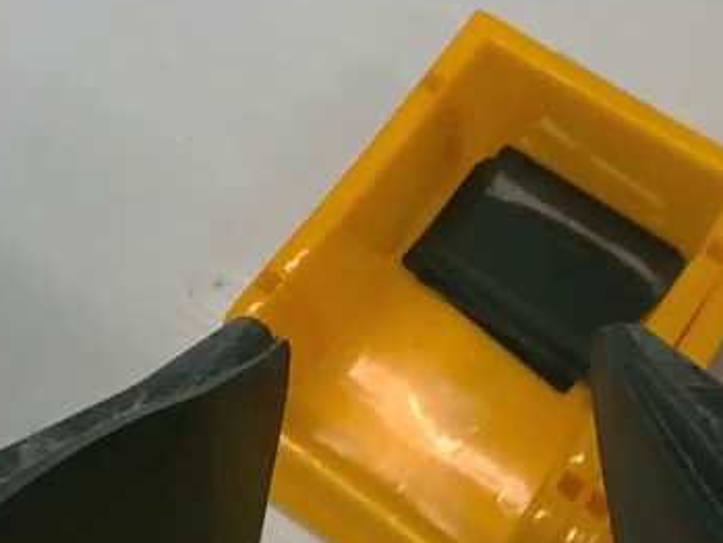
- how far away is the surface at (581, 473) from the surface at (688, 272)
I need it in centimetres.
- 7.2 cm
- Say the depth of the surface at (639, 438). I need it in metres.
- 0.115 m
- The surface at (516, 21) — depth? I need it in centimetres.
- 39.9 cm
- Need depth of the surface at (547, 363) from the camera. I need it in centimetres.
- 33.9 cm
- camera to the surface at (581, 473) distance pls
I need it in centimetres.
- 25.5 cm
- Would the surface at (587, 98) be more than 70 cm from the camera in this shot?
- No
